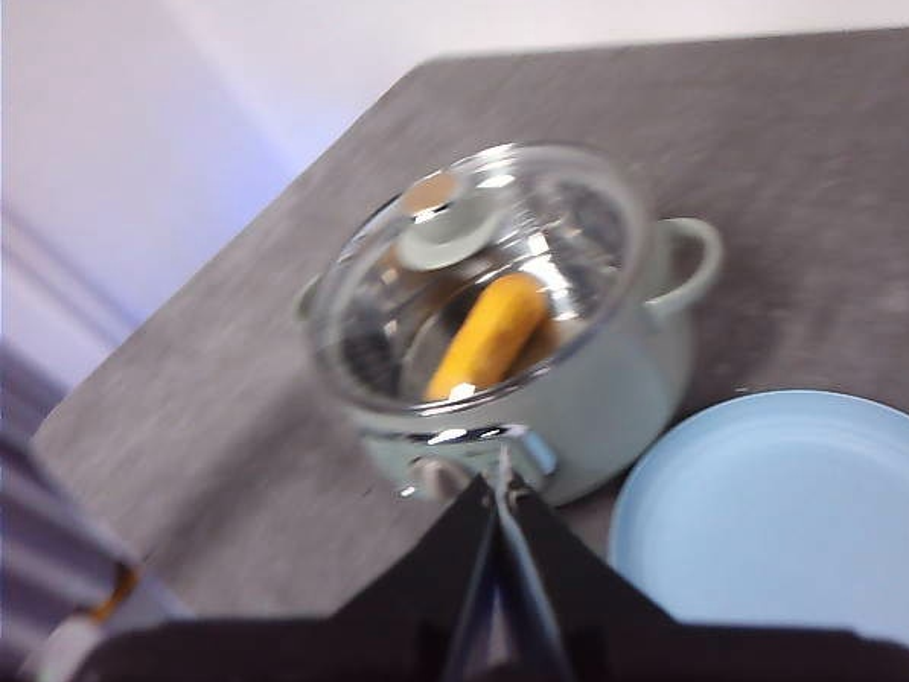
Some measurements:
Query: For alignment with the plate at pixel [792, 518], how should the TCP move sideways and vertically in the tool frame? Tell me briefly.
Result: About 16.7 centimetres to the right and 15.5 centimetres down.
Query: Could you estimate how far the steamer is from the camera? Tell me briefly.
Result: I'd say 47.9 centimetres.
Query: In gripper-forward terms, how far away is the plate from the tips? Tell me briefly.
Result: About 21.5 centimetres along the axis.
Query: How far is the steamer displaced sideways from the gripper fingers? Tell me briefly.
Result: That's 0.9 centimetres to the right.
